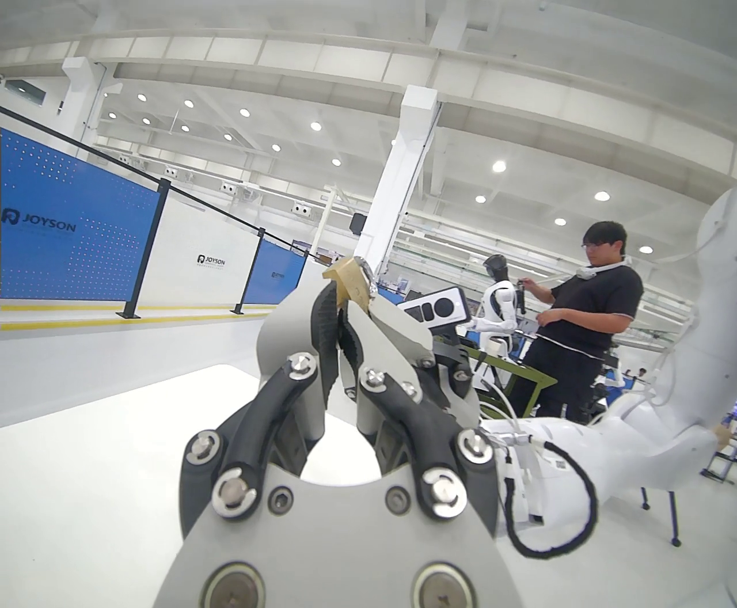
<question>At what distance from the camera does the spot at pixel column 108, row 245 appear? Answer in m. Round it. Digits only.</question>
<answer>1.9</answer>
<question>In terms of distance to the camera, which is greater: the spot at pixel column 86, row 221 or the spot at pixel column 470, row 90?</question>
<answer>spot at pixel column 470, row 90</answer>
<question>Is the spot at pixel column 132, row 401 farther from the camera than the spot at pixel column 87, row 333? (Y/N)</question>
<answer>N</answer>
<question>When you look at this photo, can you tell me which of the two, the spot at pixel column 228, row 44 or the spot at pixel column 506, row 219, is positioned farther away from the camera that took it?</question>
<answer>spot at pixel column 506, row 219</answer>
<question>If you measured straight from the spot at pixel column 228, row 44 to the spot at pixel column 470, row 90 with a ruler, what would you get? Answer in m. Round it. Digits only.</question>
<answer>4.5</answer>
